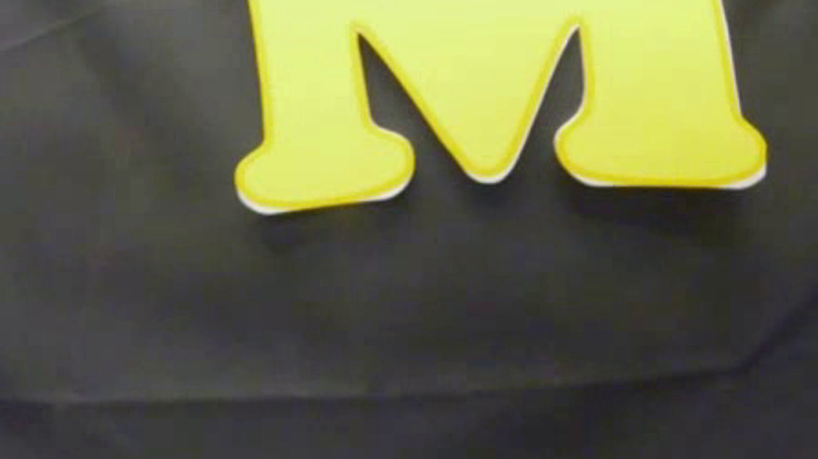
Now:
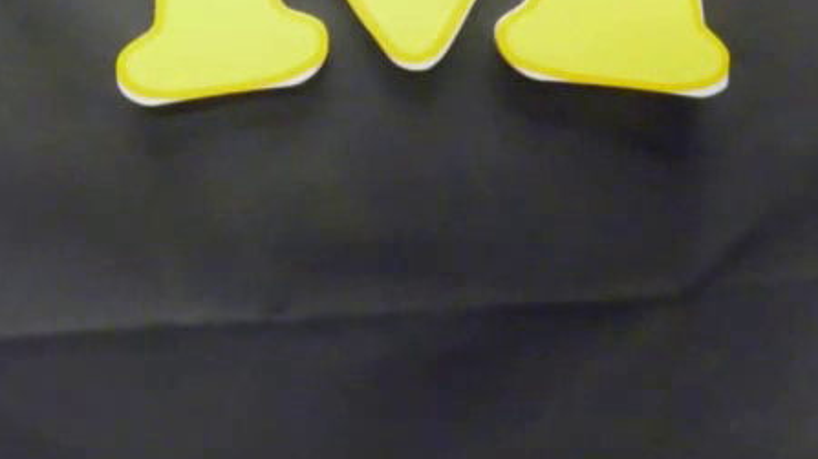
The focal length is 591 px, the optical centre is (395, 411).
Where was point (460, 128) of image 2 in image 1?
[529, 227]
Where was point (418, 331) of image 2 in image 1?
[502, 405]
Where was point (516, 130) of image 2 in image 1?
[579, 227]
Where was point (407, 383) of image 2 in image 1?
[493, 449]
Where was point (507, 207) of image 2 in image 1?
[576, 296]
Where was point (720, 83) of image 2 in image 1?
[759, 172]
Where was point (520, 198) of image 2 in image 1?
[587, 288]
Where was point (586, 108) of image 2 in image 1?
[639, 202]
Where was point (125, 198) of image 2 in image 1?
[247, 289]
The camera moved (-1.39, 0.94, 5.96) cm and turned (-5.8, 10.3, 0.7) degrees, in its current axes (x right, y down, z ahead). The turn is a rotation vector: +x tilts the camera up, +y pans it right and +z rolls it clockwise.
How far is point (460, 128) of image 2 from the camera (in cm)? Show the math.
Match in image 1: (529, 227)
Lens distortion: too large to triangulate
Depth by eye ≈ 29.5 cm
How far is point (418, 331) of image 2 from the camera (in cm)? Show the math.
Match in image 1: (502, 405)
Lens distortion: too large to triangulate
Depth by eye ≈ 37.9 cm
